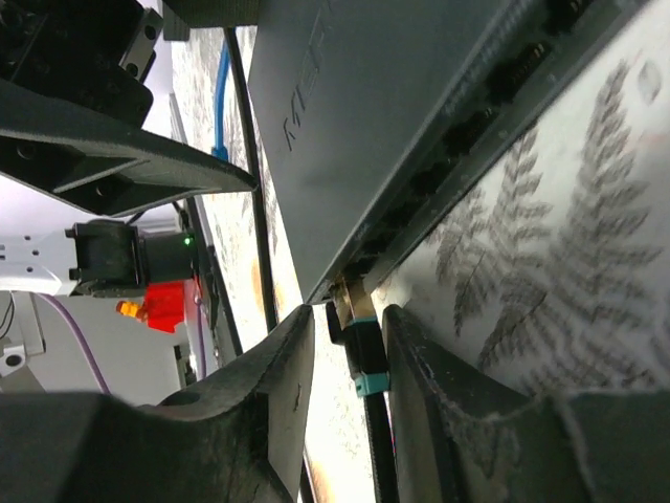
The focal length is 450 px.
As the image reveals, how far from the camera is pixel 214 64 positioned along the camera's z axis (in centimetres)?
37.4

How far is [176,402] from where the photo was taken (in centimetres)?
7.0

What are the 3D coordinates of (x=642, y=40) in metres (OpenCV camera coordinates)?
(0.048, -0.033, 0.068)

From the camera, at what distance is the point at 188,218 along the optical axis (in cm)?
61.5

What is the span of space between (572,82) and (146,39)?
7.56 inches

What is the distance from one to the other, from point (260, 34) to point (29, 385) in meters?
1.075

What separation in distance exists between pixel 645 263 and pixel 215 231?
447 millimetres

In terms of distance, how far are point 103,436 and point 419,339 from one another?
83mm

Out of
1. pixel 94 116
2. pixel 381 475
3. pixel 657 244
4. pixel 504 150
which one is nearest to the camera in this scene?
pixel 657 244

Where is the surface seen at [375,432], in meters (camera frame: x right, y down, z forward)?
(0.011, 0.051, 0.125)

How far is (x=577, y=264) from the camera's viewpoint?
0.275 ft

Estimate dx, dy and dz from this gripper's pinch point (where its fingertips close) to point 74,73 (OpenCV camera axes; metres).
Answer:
(-0.106, -0.089, 0.030)

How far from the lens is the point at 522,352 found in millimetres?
100

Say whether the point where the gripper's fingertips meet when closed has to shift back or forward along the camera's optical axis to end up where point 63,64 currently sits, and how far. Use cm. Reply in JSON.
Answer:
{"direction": "forward", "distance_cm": 2.7}

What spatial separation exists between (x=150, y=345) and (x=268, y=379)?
7.456 ft

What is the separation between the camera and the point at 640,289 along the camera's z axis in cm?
7.3

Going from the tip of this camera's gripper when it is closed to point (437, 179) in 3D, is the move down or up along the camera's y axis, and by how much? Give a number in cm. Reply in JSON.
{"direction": "up", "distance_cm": 3.7}

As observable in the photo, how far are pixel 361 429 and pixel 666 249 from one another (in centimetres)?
14.7

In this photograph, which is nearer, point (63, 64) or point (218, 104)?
point (63, 64)

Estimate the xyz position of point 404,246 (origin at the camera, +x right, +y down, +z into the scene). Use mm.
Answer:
(20, -1, 131)

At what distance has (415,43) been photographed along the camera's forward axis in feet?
0.279

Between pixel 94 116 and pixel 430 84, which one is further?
pixel 94 116

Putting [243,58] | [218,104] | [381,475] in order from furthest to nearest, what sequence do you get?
[218,104], [243,58], [381,475]

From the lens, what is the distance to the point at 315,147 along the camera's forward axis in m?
0.131

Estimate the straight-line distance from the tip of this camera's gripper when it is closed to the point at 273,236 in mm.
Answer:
137

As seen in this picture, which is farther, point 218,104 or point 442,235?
point 218,104

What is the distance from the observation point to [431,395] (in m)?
0.074
